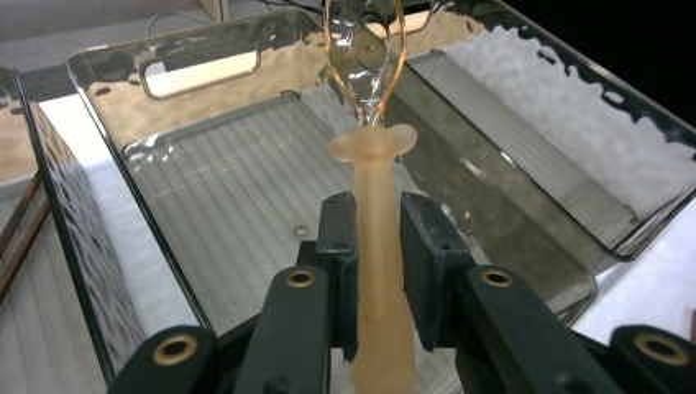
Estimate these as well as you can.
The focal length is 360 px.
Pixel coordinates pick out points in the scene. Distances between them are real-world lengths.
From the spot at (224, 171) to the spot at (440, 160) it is 153 millimetres.
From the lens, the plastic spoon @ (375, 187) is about 89 millimetres away.
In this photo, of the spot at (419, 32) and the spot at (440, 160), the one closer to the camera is the spot at (440, 160).
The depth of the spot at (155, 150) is 260 millimetres.
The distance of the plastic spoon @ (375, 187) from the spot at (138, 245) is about 187 millimetres.
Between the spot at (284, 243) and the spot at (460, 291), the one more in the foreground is the spot at (460, 291).
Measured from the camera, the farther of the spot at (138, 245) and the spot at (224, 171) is the spot at (224, 171).
